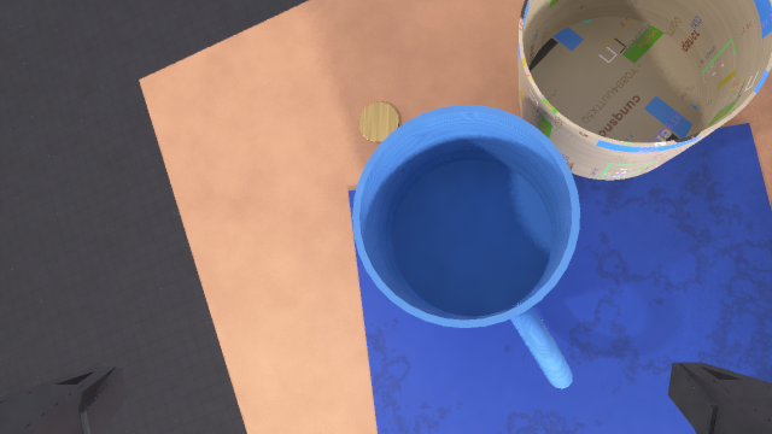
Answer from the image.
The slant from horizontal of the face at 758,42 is 88 degrees.
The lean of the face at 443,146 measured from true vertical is 0 degrees.
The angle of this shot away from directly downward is 14 degrees.
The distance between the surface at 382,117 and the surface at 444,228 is 7 centimeters.
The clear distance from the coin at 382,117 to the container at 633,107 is 7 centimeters.
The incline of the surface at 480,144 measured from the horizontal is 90 degrees.
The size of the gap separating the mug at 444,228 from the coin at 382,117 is 3 centimeters.
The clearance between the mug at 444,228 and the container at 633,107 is 1 centimeter.
